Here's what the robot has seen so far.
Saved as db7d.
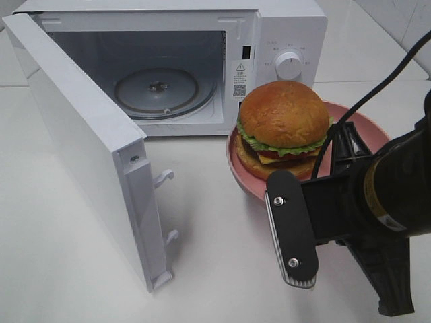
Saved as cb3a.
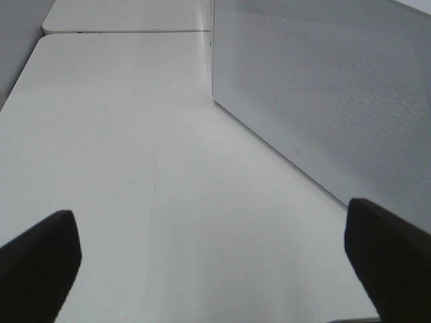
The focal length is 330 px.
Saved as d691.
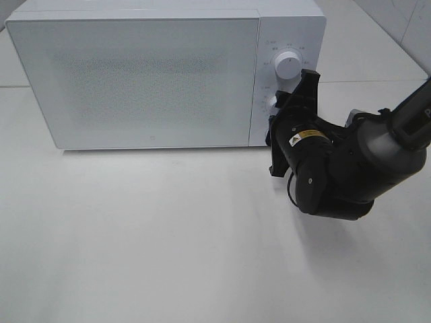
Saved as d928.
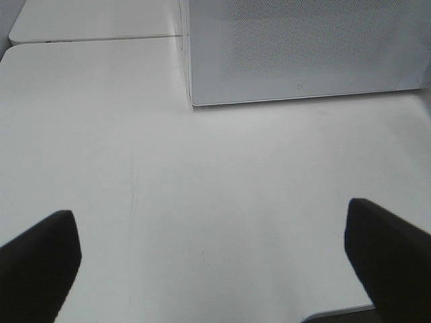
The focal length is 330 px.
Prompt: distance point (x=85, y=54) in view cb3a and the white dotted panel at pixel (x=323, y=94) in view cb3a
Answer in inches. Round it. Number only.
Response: 19

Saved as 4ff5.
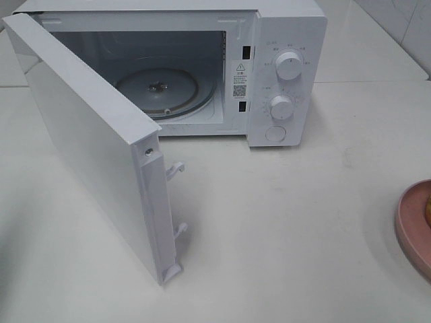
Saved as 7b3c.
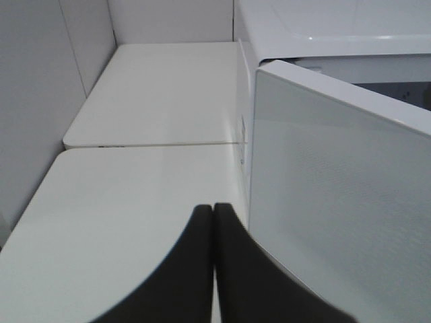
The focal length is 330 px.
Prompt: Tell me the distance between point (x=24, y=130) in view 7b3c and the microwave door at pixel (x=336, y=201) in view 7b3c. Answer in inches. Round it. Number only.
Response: 20

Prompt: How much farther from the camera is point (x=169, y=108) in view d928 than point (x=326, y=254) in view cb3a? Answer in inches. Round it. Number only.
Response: 7

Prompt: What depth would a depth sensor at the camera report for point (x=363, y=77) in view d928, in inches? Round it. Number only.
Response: 21

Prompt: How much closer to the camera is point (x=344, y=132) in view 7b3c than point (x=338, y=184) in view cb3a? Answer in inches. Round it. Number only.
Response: 6

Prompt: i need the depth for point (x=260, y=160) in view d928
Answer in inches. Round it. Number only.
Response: 19

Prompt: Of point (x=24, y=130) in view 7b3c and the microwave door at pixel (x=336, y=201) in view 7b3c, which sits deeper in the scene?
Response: point (x=24, y=130) in view 7b3c

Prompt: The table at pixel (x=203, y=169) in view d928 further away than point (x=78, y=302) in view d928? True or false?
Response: True

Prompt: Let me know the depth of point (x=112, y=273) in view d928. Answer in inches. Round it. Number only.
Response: 14

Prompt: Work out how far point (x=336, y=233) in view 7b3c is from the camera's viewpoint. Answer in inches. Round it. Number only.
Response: 12

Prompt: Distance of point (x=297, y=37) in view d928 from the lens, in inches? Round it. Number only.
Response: 18

